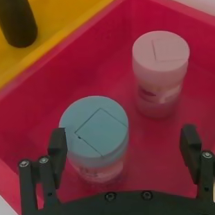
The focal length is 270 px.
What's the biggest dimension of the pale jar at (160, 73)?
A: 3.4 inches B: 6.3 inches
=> A
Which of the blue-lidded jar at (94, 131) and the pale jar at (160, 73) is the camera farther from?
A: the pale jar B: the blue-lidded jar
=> A
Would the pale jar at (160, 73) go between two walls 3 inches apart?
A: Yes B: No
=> A
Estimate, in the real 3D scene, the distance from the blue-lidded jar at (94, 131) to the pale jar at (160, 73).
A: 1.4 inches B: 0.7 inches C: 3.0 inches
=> C
